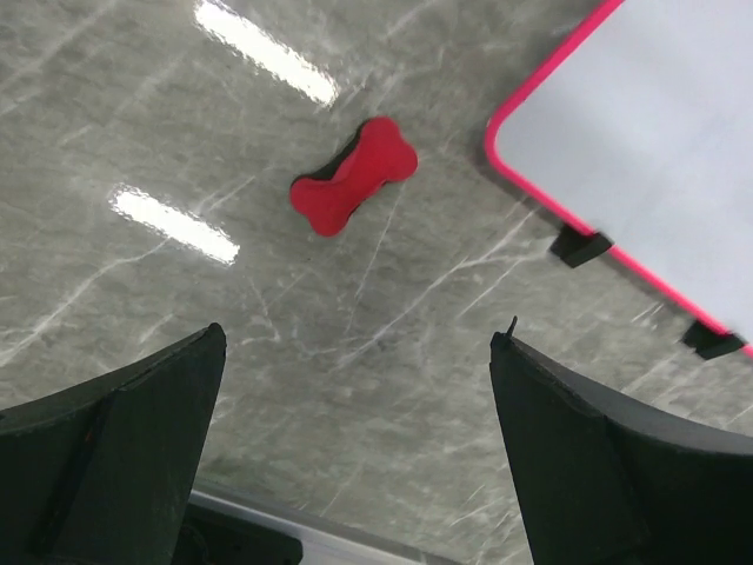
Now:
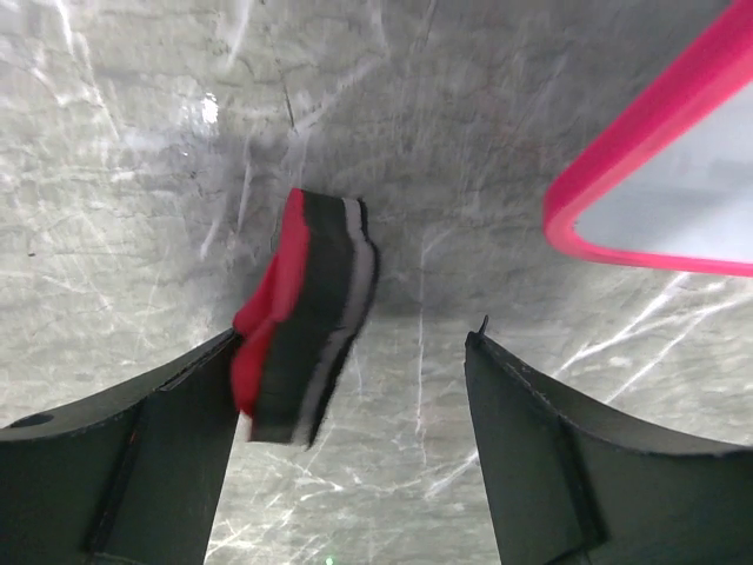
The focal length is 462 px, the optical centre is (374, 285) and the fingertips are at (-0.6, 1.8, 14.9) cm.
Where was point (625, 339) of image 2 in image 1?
[483, 263]
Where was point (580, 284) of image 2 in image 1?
[473, 215]
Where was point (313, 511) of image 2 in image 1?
[243, 361]
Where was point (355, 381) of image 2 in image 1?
[343, 234]
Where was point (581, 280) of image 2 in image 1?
[474, 213]
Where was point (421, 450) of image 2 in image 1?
[350, 315]
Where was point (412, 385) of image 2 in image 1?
[371, 251]
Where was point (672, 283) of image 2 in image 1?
[510, 232]
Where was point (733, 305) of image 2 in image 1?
[530, 260]
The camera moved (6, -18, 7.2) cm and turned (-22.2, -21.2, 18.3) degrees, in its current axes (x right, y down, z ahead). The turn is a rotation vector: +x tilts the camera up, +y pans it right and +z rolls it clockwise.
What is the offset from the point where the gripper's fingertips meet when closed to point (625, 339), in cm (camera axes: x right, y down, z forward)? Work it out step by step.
Same point in image 1: (483, 263)
Lens distortion: small
Corrected for the turn = (483, 263) rotated by (22.2, 21.2, -18.3) degrees = (668, -33)
Shift in y = -33 − 339 = -372 px
Pixels from centre = -33 − 285 = -318 px
Depth = (focal length × move down − pixels from centre × move ahead) / shift = (462 × (-18) − (-318) × 7.2) / (-372) = (-8316 − (-2289.6)) / (-372) = -6026.4 / (-372) = 16.2 cm
Right of the camera = (x − centre x) × depth / focal length = (625 − 374) × 16.2 / 462 = 8.8 cm
Down from the camera = (y − centre y) × depth / focal length = (339 − 285) × 16.2 / 462 = 1.9 cm
From the fingertips = (right, down, depth) − fingertips = (8.8, 1.9, 16.2) − (-0.6, 1.8, 14.9) = (9.4, 0.1, 1.3) cm
Between the fingers? no
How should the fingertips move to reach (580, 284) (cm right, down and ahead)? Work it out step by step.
Same point in image 1: (473, 215)
Lens distortion: small
Corrected for the turn = (473, 215) rotated by (22.2, 21.2, -18.3) degrees = (641, -97)
Shift in y = -97 − 284 = -381 px
Pixels from centre = -97 − 285 = -382 px
Depth = (focal length × move down − pixels from centre × move ahead) / shift = (462 × (-18) − (-382) × 7.2) / (-381) = (-8316 − (-2750.4)) / (-381) = -5565.6 / (-381) = 14.6 cm
Right of the camera = (x − centre x) × depth / focal length = (580 − 374) × 14.6 / 462 = 6.5 cm
Down from the camera = (y − centre y) × depth / focal length = (284 − 285) × 14.6 / 462 = 0.0 cm
From the fingertips = (right, down, depth) − fingertips = (6.5, 0.0, 14.6) − (-0.6, 1.8, 14.9) = (7.1, -1.8, -0.3) cm
Between the fingers? no
